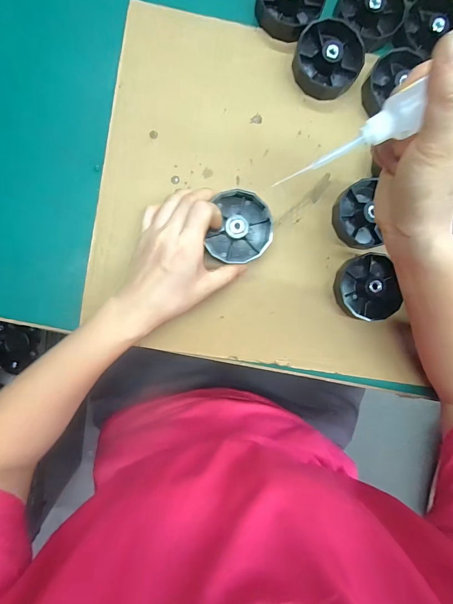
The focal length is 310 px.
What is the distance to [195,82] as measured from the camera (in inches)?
12.55

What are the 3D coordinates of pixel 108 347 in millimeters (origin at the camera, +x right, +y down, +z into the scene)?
(-102, 39, 272)

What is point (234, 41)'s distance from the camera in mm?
320

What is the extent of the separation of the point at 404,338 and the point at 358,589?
0.768ft

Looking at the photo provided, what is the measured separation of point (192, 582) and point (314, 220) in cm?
31.0

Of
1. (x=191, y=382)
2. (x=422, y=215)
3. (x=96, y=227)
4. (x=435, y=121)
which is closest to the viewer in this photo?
(x=435, y=121)

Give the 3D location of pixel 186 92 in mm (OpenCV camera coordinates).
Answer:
(-41, -211, 318)

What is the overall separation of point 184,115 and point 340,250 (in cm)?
21.3

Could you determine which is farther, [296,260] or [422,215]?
[296,260]

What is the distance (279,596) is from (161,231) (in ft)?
0.832

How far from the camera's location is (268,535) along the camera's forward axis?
0.653 ft

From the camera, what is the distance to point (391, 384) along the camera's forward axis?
34.4cm

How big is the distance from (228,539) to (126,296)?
0.192 metres

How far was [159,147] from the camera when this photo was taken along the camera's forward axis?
0.319 m

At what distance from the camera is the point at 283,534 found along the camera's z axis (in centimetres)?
20.1

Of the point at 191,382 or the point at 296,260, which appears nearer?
the point at 296,260

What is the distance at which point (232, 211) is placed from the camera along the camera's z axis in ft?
1.027

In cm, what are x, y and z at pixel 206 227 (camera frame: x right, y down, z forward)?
(-1.7, -6.3, 26.8)

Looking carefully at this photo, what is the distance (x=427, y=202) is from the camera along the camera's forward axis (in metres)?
0.202

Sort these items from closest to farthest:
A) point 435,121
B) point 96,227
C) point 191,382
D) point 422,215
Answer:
point 435,121
point 422,215
point 96,227
point 191,382

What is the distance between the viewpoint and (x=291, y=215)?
1.082 feet

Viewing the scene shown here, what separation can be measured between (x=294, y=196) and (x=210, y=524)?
0.297 m
